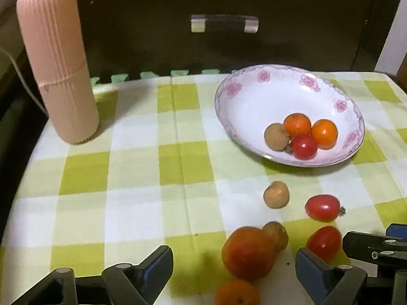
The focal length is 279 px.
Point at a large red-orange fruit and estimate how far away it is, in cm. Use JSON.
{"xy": [247, 252], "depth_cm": 20.1}
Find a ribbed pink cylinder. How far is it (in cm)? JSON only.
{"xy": [56, 61], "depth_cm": 19.5}
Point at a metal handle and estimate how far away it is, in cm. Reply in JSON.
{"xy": [224, 24], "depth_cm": 32.1}
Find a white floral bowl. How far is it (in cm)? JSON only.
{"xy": [247, 107], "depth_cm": 33.9}
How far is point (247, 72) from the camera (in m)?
0.347
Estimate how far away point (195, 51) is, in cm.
36.4
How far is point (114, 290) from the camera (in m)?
0.082
